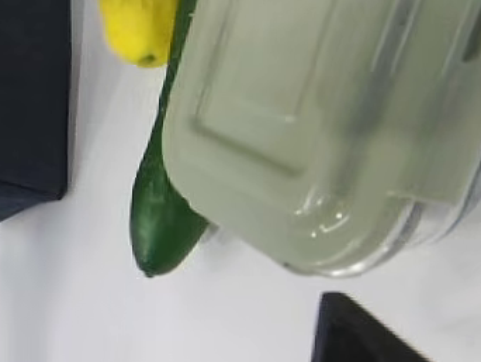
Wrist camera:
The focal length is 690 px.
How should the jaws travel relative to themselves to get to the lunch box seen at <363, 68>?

5.7 centimetres right, 3.3 centimetres up and 6.3 centimetres forward

